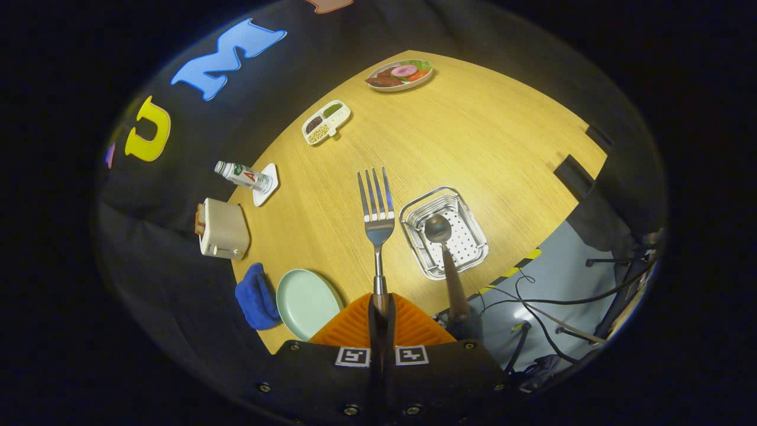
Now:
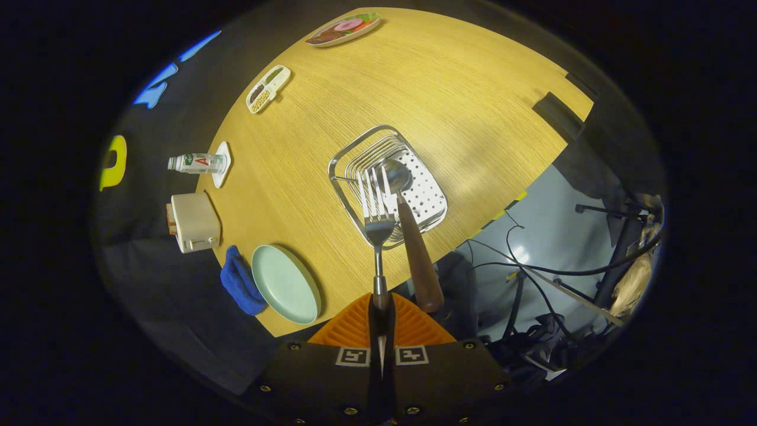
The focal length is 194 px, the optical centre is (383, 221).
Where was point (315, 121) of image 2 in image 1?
[372, 167]
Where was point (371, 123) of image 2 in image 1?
[423, 179]
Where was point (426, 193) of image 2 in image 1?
[464, 243]
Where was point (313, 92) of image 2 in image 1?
[371, 139]
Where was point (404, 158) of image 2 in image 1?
[449, 214]
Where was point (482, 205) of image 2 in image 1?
[506, 256]
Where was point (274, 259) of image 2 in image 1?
[304, 284]
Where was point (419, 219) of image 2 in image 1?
[456, 263]
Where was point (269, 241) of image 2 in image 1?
[304, 266]
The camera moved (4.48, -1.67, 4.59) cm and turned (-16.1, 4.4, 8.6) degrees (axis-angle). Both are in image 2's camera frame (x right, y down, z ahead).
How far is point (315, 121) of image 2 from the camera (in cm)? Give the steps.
Same point in image 1: (372, 167)
Lens distortion: too large to triangulate
Depth: about 29.5 cm
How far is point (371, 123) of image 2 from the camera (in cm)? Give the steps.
Same point in image 1: (423, 179)
Lens distortion: too large to triangulate
Depth: about 25.9 cm
